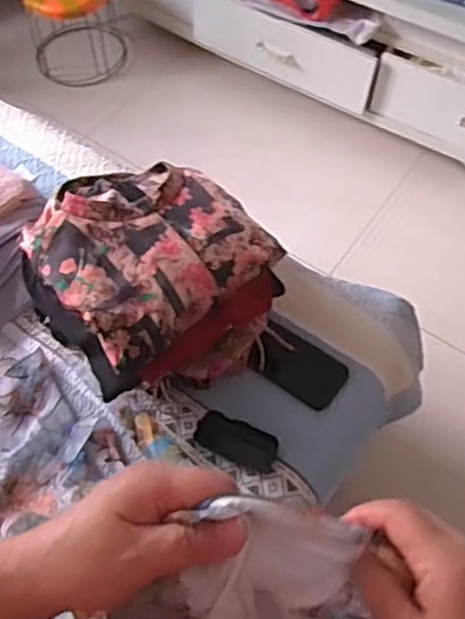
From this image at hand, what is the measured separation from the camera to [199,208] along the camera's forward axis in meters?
0.880

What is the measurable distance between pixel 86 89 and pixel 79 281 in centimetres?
135.8

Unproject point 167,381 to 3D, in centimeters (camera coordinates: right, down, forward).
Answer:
(-9.6, 10.1, 94.9)

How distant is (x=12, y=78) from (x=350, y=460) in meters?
1.595

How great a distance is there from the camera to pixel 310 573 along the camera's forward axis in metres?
0.338

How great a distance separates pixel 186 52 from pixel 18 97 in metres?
0.533

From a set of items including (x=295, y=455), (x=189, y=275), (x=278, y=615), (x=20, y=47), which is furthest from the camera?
(x=20, y=47)

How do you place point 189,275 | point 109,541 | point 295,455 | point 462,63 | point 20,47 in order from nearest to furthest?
1. point 109,541
2. point 189,275
3. point 295,455
4. point 462,63
5. point 20,47

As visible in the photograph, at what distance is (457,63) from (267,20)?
0.509m

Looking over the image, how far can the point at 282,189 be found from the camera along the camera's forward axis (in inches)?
71.28

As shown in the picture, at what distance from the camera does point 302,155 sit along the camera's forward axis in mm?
1899

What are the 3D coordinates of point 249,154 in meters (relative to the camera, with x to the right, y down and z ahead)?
(0.044, -0.446, 1.886)

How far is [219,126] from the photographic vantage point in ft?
6.396

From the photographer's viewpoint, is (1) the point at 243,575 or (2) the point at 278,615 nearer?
(1) the point at 243,575

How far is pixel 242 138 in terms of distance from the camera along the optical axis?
192.7cm

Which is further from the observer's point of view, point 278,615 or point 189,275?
point 189,275

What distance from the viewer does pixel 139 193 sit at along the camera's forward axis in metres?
0.890

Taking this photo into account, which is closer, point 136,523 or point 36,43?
point 136,523

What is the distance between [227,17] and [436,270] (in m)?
0.902

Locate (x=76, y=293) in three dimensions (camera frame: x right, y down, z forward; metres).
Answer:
(-0.195, -0.021, 0.803)

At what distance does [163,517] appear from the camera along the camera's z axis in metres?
0.315

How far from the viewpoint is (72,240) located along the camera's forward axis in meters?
0.838

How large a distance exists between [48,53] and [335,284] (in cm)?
137.0
